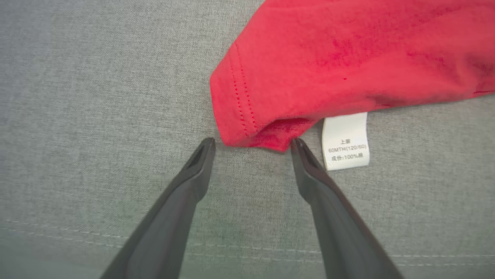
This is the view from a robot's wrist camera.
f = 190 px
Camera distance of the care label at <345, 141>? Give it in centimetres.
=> 10.6 cm
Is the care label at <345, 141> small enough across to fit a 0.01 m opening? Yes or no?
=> No
